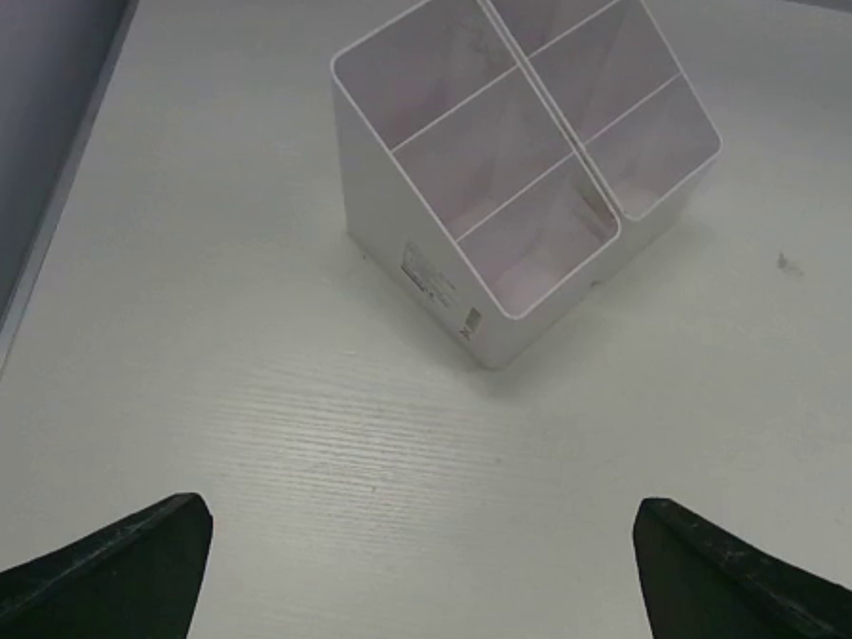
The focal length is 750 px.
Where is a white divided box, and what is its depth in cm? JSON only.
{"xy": [518, 162], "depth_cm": 44.1}
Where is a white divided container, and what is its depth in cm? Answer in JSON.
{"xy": [584, 35], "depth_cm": 42.2}
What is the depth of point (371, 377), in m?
0.45
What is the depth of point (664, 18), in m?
0.57
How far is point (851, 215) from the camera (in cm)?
52.0
